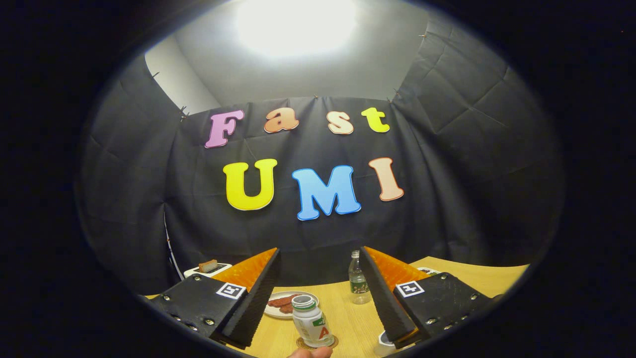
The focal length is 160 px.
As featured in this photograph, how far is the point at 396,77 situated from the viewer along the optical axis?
1311 mm

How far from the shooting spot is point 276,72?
4.033 ft

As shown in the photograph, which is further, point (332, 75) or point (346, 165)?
point (332, 75)

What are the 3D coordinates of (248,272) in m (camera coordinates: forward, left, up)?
(0.090, 0.052, -0.070)

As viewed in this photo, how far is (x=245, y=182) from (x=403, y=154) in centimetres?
97.6

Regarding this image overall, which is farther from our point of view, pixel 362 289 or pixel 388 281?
pixel 362 289

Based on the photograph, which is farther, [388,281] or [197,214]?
[197,214]

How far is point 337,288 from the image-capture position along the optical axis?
47.3 centimetres

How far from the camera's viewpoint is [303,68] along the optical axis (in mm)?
1223

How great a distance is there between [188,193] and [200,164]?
20.9 centimetres

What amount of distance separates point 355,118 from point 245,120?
754 mm

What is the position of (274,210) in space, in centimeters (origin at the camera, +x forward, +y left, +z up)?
(74.5, 23.3, -13.8)

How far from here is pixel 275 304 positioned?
0.35 m

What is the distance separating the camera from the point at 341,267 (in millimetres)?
695

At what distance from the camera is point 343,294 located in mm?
415

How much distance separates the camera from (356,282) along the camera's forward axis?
0.35m

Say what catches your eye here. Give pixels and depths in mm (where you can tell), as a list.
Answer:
- small white bottle (312, 327)
- white toaster (207, 269): 363 mm
- round brown coaster (301, 344)
- plate (276, 311)
- wooden table (348, 318)
- white cup (383, 343)

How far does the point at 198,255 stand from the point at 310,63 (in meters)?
1.98
